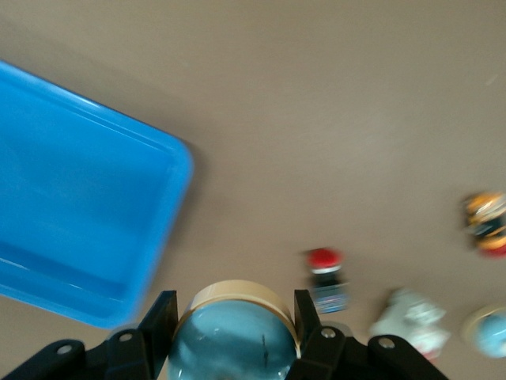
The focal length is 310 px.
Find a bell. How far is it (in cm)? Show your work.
Pixel: (233, 336)
Edge pixels: (175, 329), (294, 329)
Span in the image = 294 - 175 = 119 px
Actual span: about 5.2 cm
Depth = focal length * actual span / span in the image = 310 * 5.2 / 119 = 13.5 cm
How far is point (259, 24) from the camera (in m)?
0.345
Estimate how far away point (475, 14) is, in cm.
35.1
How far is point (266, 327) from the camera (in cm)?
12.7
